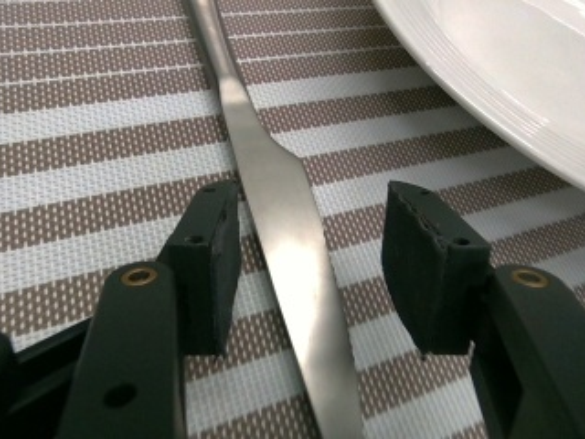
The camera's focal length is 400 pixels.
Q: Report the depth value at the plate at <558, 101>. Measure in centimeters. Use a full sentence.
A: The range from the camera to the plate at <558, 101> is 16.4 centimeters.
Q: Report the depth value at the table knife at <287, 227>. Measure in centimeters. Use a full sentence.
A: The range from the camera to the table knife at <287, 227> is 11.6 centimeters.
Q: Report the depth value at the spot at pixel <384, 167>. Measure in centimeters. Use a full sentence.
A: The range from the camera to the spot at pixel <384, 167> is 13.9 centimeters.
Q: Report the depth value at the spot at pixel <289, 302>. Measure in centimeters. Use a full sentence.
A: The range from the camera to the spot at pixel <289, 302> is 10.7 centimeters.
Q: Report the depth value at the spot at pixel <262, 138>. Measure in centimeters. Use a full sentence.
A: The range from the camera to the spot at pixel <262, 138> is 12.9 centimeters.
